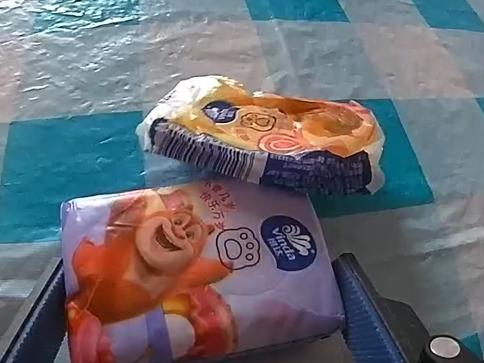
1. If the crumpled yellow-and-blue snack wrapper had been mistakenly moved to exactly where the purple tissue pack is, which way would it need to go back in the image, left or right?
A) left B) right
B) right
2. If you listed the objects in the order a Hebrew reader scans a line, which comes first, the crumpled yellow-and-blue snack wrapper or the purple tissue pack?
A) the crumpled yellow-and-blue snack wrapper B) the purple tissue pack
A) the crumpled yellow-and-blue snack wrapper
